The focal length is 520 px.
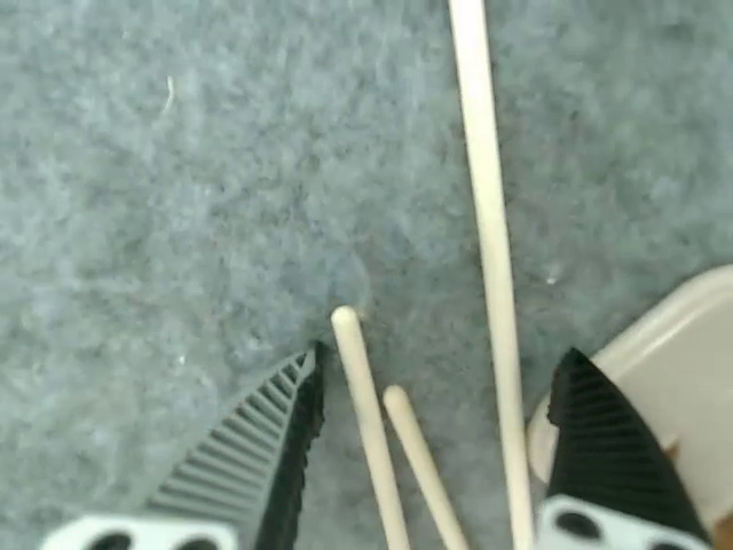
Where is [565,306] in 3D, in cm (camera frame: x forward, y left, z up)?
(11.9, -4.6, -0.7)

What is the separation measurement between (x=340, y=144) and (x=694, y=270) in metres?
0.086

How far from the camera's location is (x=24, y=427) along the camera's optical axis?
115mm

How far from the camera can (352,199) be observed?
10.5 cm

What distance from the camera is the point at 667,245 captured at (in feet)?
0.384

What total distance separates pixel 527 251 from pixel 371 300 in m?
0.036

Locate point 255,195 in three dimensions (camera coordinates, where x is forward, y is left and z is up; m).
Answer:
(0.103, 0.021, 0.016)

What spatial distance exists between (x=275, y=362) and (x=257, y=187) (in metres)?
0.040

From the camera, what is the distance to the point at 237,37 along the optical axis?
93 mm

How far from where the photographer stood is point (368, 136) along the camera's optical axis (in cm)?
10.1

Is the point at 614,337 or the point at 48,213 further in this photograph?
the point at 614,337

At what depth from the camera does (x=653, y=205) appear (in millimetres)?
113

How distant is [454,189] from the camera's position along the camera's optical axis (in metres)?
0.107

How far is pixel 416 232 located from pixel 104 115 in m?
0.063

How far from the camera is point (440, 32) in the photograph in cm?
9.7
